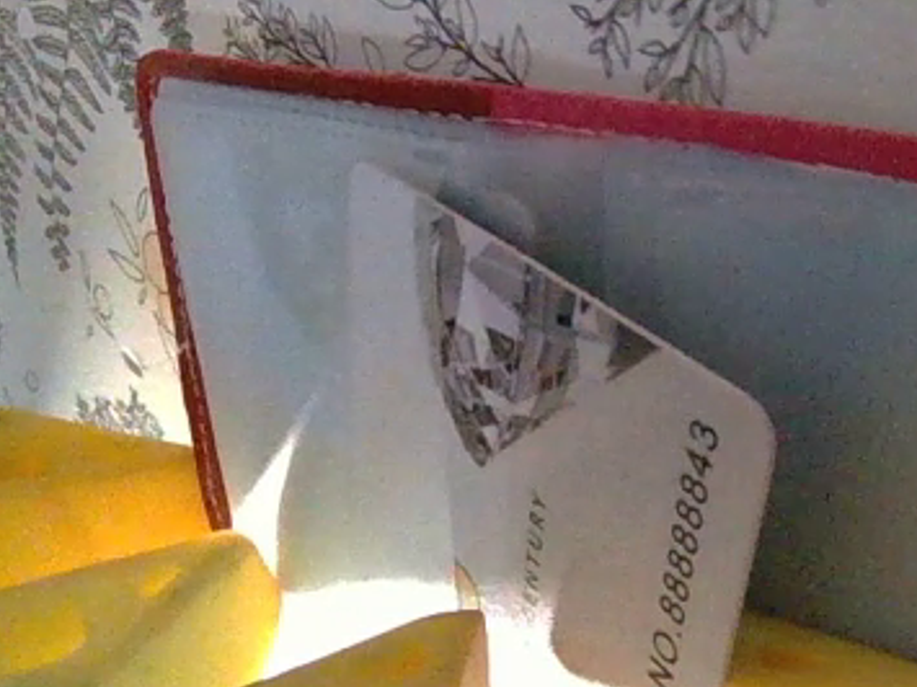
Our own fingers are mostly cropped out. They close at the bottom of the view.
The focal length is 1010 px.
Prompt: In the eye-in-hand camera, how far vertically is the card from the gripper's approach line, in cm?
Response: up 1.9 cm

